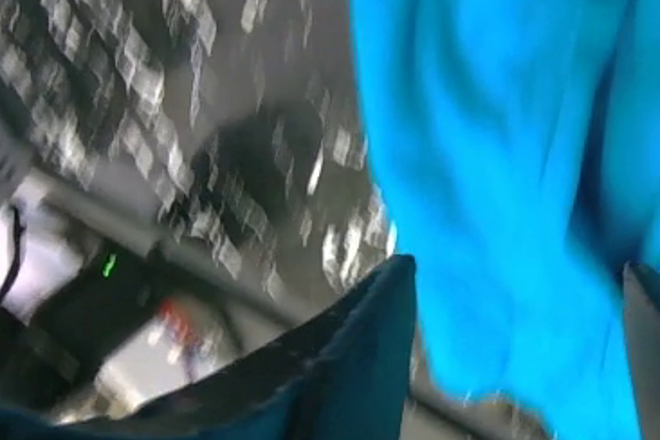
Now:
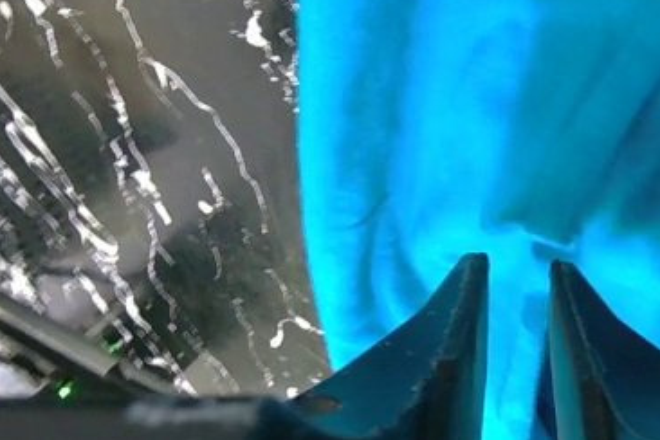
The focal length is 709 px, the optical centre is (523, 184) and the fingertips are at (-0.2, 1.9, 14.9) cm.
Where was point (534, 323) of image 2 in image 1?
[585, 68]
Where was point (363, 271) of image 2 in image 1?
[408, 47]
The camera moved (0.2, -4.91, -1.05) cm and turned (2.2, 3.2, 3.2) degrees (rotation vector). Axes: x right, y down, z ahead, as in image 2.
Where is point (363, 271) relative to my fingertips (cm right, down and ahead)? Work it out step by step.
Same point in image 1: (408, 47)
Lens distortion: small
Without the rotation = (408, 47) rotated by (-2.2, -3.2, -3.2) degrees = (361, 81)
Shift in y = 81 - 271 = -190 px
Pixels from centre = 81 - 184 = -103 px
Depth = (focal length × move down - pixels from centre × move ahead) / shift = (709 × (-4.91) - (-103) × (-1.05)) / (-190) = (-3481.19 - 108.15) / (-190) = -3589.34 / (-190) = 18.9 cm
Right of the camera = (x - centre x) × depth / focal length = (363 - 523) × 18.9 / 709 = -4.3 cm
Down from the camera = (y - centre y) × depth / focal length = (271 - 184) × 18.9 / 709 = 2.3 cm
From the fingertips = (right, down, depth) - fingertips = (-4.3, 2.3, 18.9) - (-0.2, 1.9, 14.9) = (-4.1, 0.4, 4.0) cm
If I closed now, would that point be between the fingertips? no
